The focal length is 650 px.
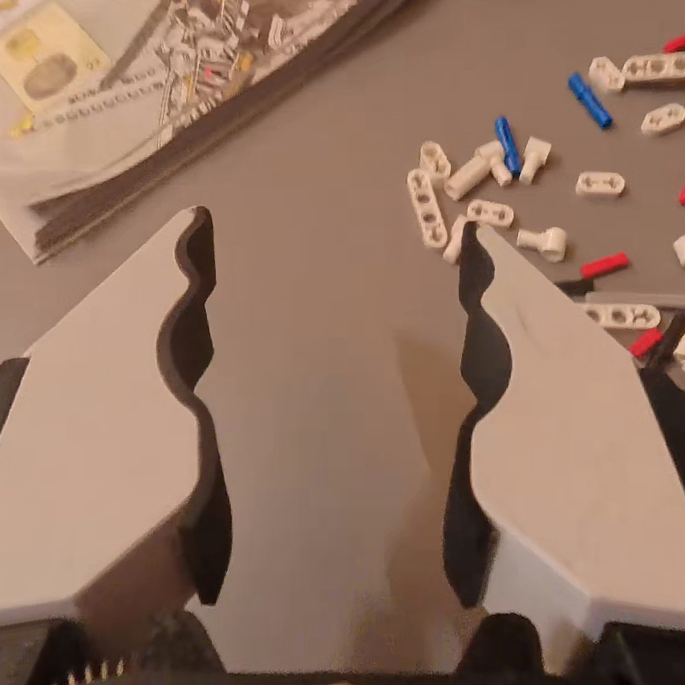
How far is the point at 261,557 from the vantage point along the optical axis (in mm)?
187

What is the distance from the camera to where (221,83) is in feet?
0.755

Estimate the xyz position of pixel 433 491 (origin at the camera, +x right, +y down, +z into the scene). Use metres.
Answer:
(0.026, 0.042, 0.190)

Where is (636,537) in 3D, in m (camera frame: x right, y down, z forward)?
(0.031, 0.020, 0.070)

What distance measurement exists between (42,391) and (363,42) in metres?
0.212

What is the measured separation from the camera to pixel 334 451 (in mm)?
196

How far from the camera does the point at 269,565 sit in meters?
0.186

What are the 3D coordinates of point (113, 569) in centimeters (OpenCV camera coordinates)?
(-2.3, 2.3, 6.8)

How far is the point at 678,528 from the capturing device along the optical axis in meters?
0.071

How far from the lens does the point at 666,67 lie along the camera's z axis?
0.738 ft

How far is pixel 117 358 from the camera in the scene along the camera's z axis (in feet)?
0.307

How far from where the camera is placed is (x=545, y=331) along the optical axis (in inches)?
3.89

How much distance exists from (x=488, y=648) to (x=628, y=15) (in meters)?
0.263

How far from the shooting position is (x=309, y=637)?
0.588ft
